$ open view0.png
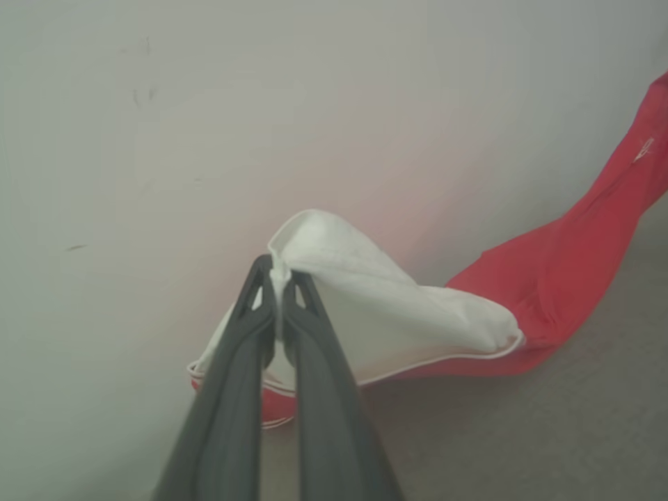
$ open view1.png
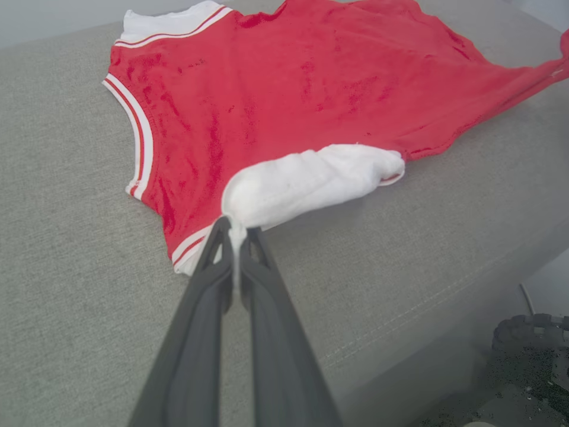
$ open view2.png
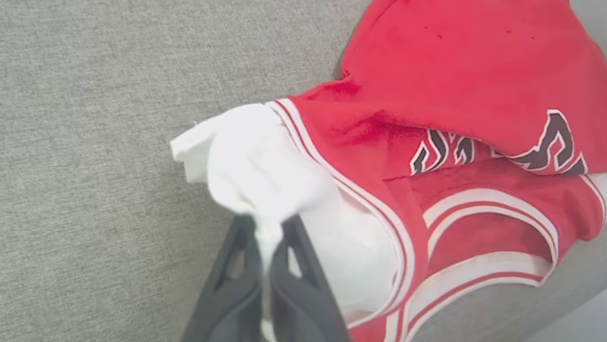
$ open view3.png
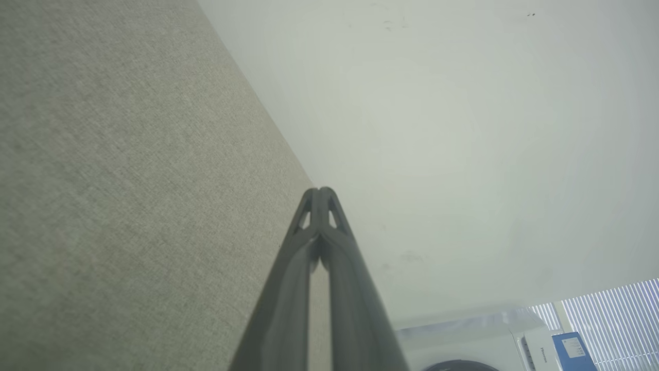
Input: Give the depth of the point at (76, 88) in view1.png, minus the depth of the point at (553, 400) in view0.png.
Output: 3.7 cm
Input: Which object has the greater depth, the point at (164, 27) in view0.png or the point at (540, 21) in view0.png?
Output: the point at (540, 21) in view0.png
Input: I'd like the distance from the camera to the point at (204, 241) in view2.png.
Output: 21.8 cm
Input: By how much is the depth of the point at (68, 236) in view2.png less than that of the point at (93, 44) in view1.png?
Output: 13.7 cm
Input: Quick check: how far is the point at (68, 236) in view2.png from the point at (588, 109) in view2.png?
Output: 34.7 cm
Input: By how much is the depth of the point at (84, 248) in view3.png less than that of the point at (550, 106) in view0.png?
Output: 29.2 cm
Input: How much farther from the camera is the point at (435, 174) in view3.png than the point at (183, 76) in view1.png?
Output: 39.3 cm
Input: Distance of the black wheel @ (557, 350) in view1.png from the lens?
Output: 44.5 cm
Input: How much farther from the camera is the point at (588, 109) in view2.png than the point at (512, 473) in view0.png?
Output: 11.8 cm
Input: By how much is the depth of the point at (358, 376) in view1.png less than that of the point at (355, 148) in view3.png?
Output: 43.0 cm
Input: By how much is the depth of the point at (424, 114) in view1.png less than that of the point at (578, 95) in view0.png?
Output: 12.3 cm
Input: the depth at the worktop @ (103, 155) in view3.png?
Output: 15.1 cm
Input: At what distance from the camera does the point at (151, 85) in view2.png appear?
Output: 23.4 cm
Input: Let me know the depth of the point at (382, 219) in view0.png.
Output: 39.0 cm
